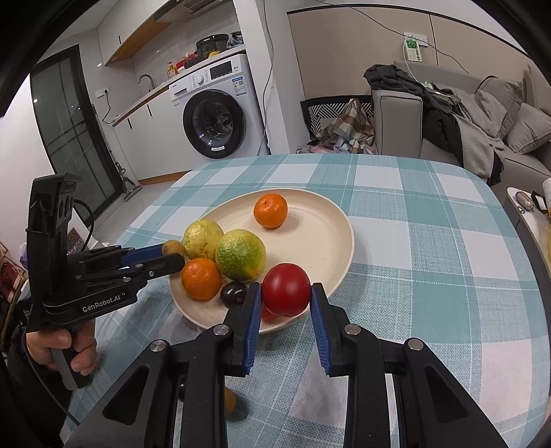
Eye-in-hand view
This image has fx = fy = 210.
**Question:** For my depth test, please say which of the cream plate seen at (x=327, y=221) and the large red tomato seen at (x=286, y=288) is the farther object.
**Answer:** The cream plate, I'd say.

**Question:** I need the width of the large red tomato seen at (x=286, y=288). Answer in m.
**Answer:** Something like 0.027 metres.

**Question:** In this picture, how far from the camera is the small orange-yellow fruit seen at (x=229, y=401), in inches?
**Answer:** It's roughly 4.3 inches from the lens.

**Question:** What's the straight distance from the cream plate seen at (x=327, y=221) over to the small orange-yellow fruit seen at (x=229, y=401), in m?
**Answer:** About 0.201 metres apart.

